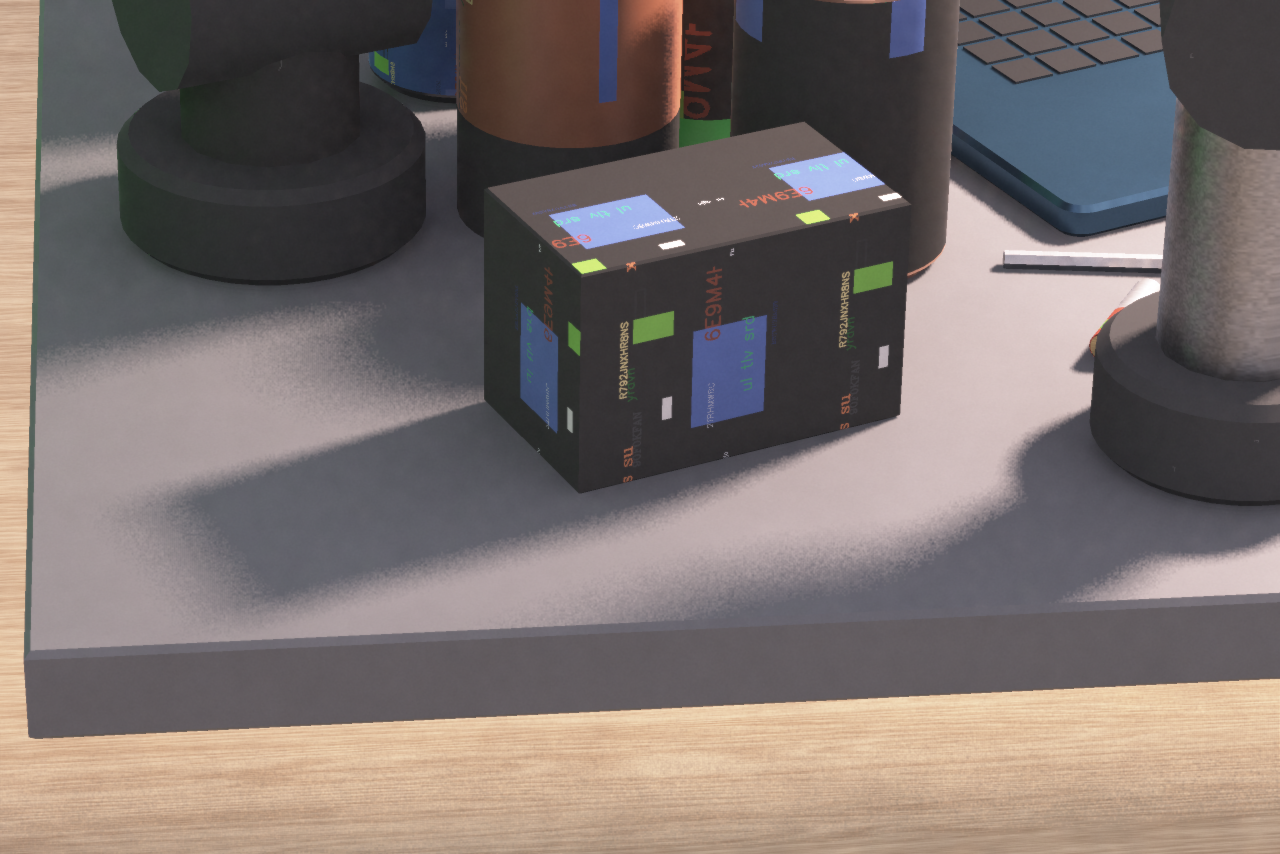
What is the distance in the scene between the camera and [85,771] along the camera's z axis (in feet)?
8.565

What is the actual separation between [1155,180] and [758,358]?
225 millimetres

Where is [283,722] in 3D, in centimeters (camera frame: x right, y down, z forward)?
(-10.3, 8.5, 121.0)

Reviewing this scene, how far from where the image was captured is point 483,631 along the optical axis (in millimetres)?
1204

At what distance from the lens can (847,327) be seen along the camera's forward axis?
1.293 metres

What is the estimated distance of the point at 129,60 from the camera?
60.93 inches

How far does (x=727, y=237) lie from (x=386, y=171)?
17.4 cm

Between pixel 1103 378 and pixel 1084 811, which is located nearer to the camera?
pixel 1103 378

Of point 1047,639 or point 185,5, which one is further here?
point 185,5

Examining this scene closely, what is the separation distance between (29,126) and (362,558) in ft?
7.393

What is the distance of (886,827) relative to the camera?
2572mm

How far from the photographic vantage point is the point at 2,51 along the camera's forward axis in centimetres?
356.4

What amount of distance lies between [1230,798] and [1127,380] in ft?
4.499

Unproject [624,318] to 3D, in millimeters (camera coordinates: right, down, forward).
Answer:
(-5, -32, 1251)

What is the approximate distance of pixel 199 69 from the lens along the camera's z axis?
4.447 feet

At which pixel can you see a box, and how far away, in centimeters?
(694, 304), 126.1 centimeters

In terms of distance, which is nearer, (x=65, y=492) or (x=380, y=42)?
(x=65, y=492)

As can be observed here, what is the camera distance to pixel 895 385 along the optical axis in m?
1.313
